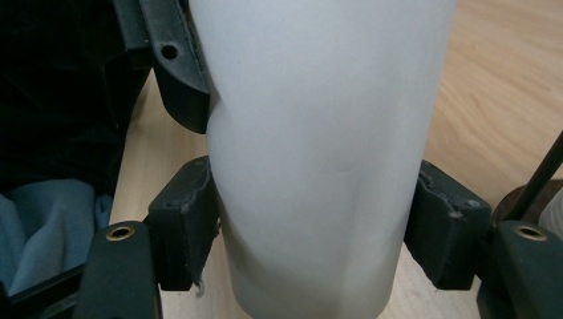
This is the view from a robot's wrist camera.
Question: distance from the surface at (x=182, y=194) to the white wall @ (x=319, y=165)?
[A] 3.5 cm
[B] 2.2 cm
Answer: A

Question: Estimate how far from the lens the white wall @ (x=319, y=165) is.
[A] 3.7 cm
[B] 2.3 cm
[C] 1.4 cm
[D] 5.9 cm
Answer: D

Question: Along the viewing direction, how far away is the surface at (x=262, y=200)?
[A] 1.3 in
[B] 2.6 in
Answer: B

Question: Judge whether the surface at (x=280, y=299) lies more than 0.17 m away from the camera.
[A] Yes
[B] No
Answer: B

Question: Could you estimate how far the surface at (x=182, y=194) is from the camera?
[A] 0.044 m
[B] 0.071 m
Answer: B

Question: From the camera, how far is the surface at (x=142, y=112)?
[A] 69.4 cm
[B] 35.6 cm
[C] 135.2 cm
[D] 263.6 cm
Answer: B

